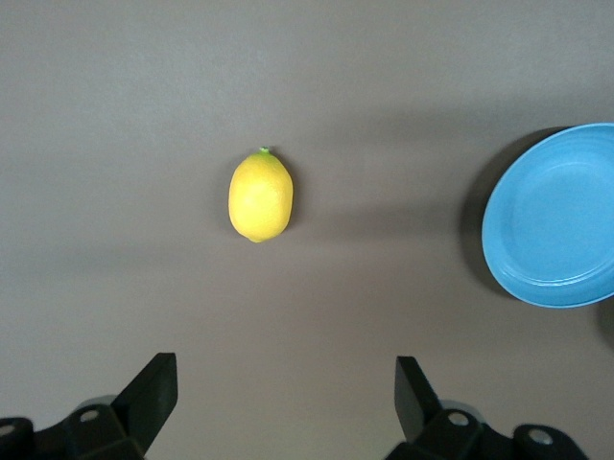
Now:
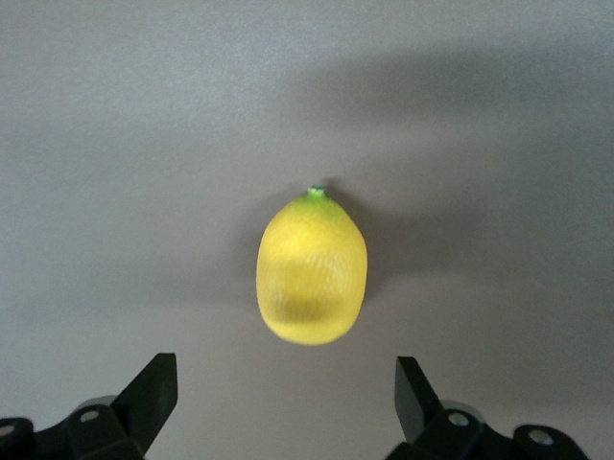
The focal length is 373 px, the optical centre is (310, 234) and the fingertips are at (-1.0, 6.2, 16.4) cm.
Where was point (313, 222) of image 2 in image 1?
[261, 163]
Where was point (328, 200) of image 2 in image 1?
[271, 155]
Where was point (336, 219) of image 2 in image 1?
[274, 164]
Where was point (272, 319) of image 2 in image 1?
[238, 225]
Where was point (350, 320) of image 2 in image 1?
[283, 221]
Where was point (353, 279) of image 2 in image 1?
[283, 196]
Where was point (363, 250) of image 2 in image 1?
[289, 182]
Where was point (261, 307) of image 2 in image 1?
[231, 217]
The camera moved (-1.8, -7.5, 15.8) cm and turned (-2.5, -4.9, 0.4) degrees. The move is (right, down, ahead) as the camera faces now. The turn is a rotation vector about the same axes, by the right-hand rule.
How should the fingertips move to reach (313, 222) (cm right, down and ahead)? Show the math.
In image 1: (261, 163)
Lens distortion: small
Corrected for the turn = (261, 163) rotated by (2.5, 4.9, -0.4) degrees = (292, 147)
Parallax in y = 147 - 222 = -75 px
Pixels from centre = 147 - 234 = -87 px
Depth = (focal length * move down - pixels from centre * move ahead) / parallax = (373 * (-7.5) - (-87) * 15.8) / (-75) = (-2797.5 - (-1374.6)) / (-75) = -1422.9 / (-75) = 19.0 cm
Right of the camera = (x - centre x) * depth / focal length = (313 - 310) * 19.0 / 373 = 0.2 cm
Down from the camera = (y - centre y) * depth / focal length = (222 - 234) * 19.0 / 373 = -0.6 cm
Offset = (right, down, depth) - fingertips = (0.2, -0.6, 19.0) - (-1.0, 6.2, 16.4) = (1.2, -6.8, 2.6) cm
Is that point where the fingertips would close? no
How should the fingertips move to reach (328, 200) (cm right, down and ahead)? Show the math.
In image 1: (271, 155)
Lens distortion: small
Corrected for the turn = (271, 155) rotated by (2.5, 4.9, -0.4) degrees = (302, 138)
Parallax in y = 138 - 200 = -62 px
Pixels from centre = 138 - 234 = -96 px
Depth = (focal length * move down - pixels from centre * move ahead) / parallax = (373 * (-7.5) - (-96) * 15.8) / (-62) = (-2797.5 - (-1516.8)) / (-62) = -1280.7 / (-62) = 20.7 cm
Right of the camera = (x - centre x) * depth / focal length = (328 - 310) * 20.7 / 373 = 1.0 cm
Down from the camera = (y - centre y) * depth / focal length = (200 - 234) * 20.7 / 373 = -1.9 cm
Offset = (right, down, depth) - fingertips = (1.0, -1.9, 20.7) - (-1.0, 6.2, 16.4) = (2.0, -8.1, 4.3) cm
Is that point where the fingertips would close? no
